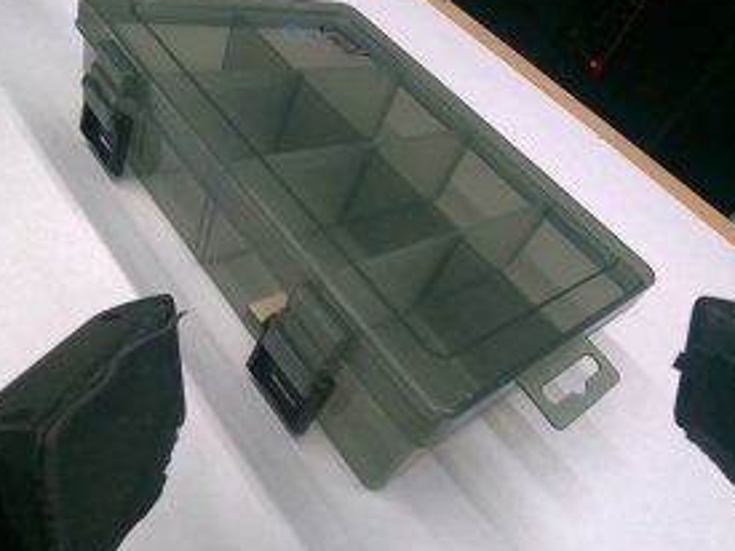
[INFO] depth at pixel (370, 370) (metres): 0.14
[INFO] sensor-to-pixel (383, 252) distance (metres): 0.22
[INFO] farther from camera (pixel (533, 496) vs pixel (343, 506)): pixel (533, 496)
[INFO] direct distance pixel (343, 506)–pixel (231, 538) (metres): 0.03
[INFO] range to pixel (388, 466) (metres): 0.15
